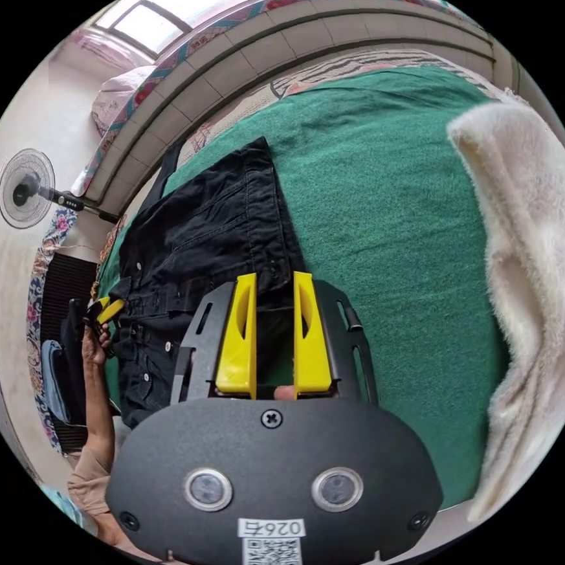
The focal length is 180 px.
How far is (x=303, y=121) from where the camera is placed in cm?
24.4

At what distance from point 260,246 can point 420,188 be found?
205 mm

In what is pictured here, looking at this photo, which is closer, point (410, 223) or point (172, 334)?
point (410, 223)

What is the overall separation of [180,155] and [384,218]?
0.71m

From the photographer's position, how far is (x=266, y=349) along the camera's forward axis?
0.20 meters

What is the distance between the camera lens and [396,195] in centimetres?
16.9

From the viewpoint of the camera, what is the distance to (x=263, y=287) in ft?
0.67

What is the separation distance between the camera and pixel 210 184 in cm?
30.4

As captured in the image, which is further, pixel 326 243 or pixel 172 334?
pixel 172 334

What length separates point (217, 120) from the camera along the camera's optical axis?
0.44 metres

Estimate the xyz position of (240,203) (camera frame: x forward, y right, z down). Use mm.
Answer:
(255, -63, -119)

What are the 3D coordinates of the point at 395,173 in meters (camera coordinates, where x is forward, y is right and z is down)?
(0.171, 0.137, -0.129)

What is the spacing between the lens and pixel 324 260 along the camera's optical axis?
0.648ft

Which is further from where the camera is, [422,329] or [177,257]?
[177,257]

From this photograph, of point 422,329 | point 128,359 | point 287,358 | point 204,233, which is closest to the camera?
point 422,329

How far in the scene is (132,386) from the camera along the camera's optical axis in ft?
1.18

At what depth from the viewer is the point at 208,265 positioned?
0.26 meters

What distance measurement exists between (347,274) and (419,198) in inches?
4.83

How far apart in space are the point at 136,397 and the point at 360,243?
1.979 ft

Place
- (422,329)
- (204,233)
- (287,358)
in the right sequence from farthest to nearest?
(204,233) > (287,358) > (422,329)

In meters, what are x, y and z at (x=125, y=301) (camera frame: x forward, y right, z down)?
(0.437, -0.487, 0.062)

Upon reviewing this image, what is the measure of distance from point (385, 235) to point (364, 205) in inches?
1.71

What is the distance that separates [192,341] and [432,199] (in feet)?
0.82
